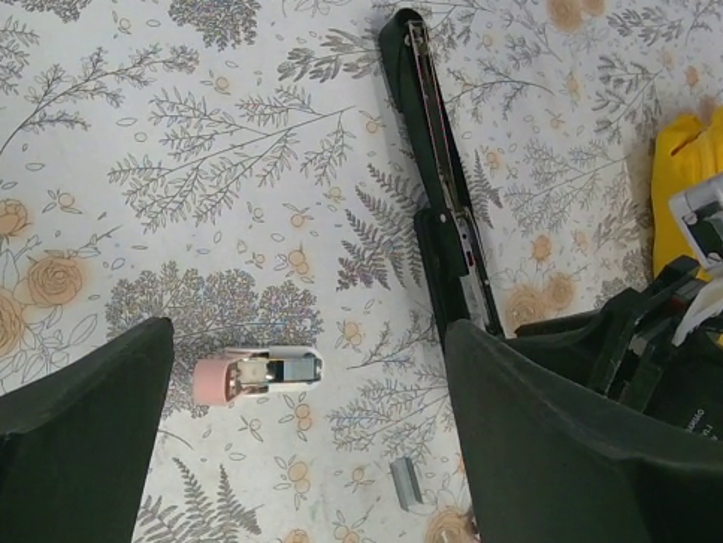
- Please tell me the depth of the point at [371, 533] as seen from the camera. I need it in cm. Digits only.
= 38.4
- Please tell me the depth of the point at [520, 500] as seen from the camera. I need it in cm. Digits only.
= 9.7
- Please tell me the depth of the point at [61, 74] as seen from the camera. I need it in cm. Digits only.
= 30.5
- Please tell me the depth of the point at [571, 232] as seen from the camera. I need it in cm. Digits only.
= 49.0
